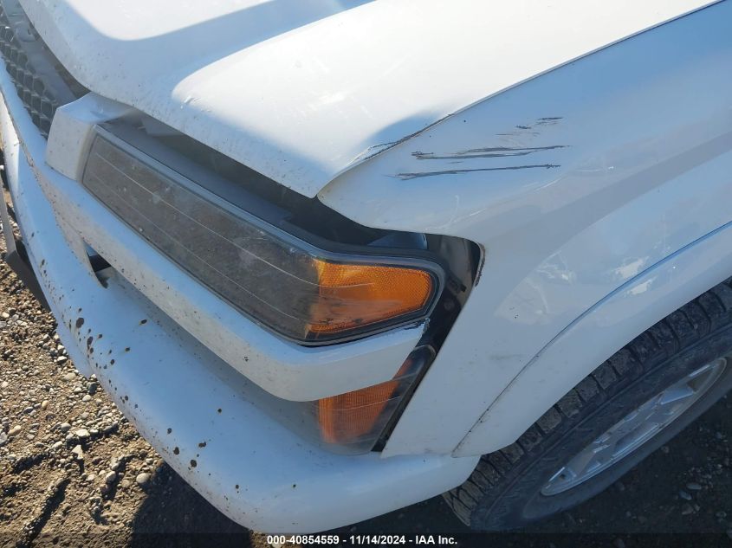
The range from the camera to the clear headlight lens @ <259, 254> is 1.133m.
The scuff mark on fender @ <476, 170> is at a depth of 1.079m.
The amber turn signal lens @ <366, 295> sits 1.110m from the camera.
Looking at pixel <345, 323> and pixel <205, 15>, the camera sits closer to pixel <345, 323>.
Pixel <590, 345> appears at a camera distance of 1.232m.
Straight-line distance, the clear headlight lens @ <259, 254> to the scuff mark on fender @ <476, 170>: 0.277m.
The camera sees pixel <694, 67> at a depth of 1.167m.
